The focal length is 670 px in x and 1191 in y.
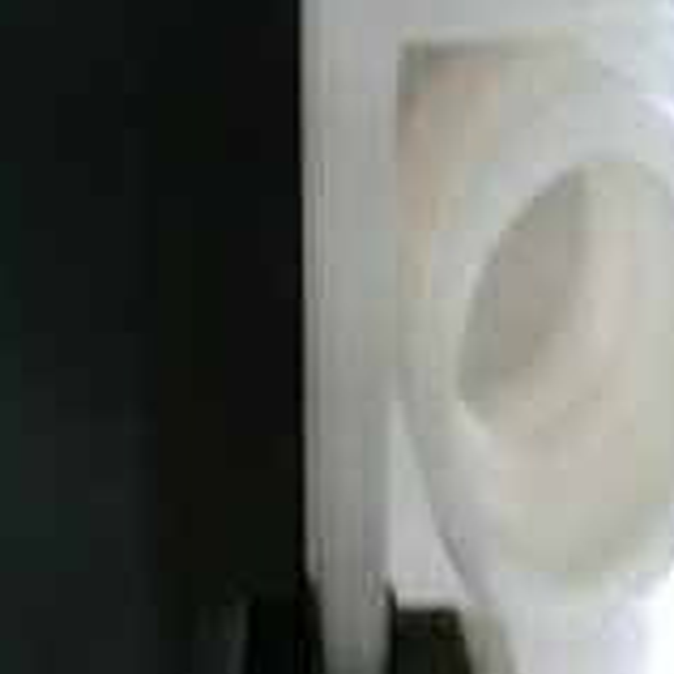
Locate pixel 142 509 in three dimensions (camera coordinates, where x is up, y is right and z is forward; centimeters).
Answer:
(-1.5, -2.9, 10.1)

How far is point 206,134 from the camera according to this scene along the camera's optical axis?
90mm

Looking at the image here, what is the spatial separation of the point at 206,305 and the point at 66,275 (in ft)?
0.064

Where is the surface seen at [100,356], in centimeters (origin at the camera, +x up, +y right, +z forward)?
(-0.2, -3.4, 9.5)

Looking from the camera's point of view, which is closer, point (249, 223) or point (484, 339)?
point (249, 223)

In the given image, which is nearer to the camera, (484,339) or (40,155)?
(40,155)

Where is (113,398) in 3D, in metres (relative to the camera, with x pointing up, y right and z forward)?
(-0.005, -0.033, 0.097)

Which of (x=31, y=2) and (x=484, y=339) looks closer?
(x=31, y=2)

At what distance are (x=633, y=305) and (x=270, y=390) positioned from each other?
0.061 metres

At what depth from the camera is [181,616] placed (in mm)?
105

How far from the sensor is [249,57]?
0.291 ft

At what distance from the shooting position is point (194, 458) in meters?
0.100

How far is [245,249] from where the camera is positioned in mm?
94

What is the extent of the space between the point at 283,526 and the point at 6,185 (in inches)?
1.91

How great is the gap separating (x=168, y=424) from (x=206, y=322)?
0.035 feet

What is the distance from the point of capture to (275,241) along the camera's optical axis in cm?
9.4

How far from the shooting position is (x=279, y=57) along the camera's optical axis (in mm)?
89

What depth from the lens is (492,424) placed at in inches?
4.63

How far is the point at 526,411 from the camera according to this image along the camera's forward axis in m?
0.118

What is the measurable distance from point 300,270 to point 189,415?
0.067 feet
